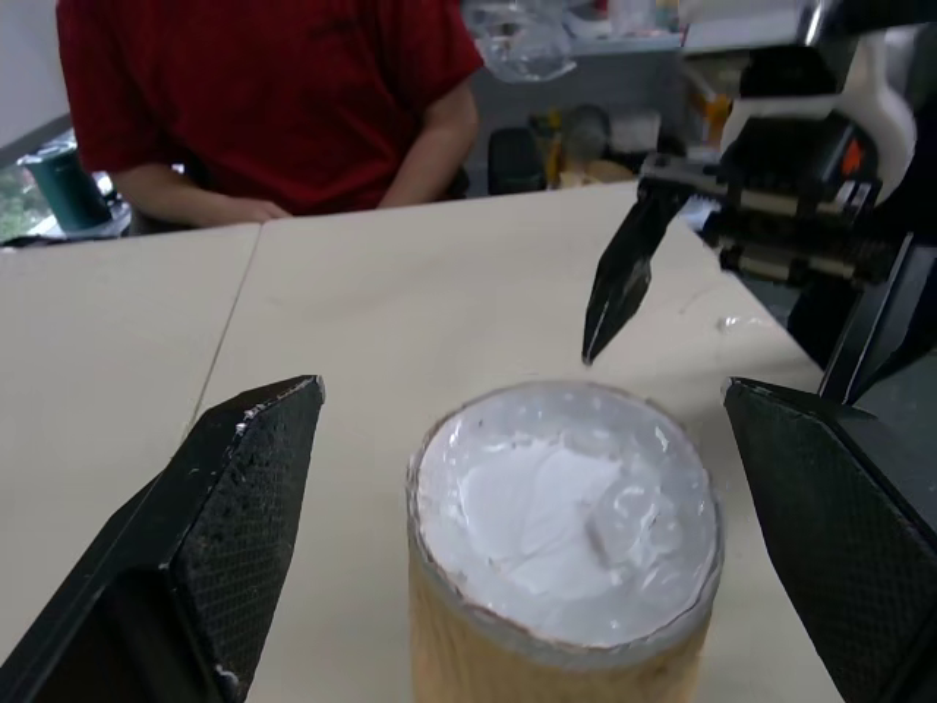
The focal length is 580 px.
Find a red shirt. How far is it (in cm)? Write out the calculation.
Pixel: (278, 90)
Opposite edges: (72, 107), (426, 107)
Span in the image = 426 − 72 = 354 px
Physical span ≈ 50.5 cm
Distance from the camera = focal length × physical span ÷ span in the image = 580 × 50.5 ÷ 354 = 82.7 cm
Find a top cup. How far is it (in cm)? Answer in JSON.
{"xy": [564, 542], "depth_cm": 12.0}
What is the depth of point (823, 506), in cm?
7.2
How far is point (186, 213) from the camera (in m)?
0.868
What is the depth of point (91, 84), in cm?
79.7
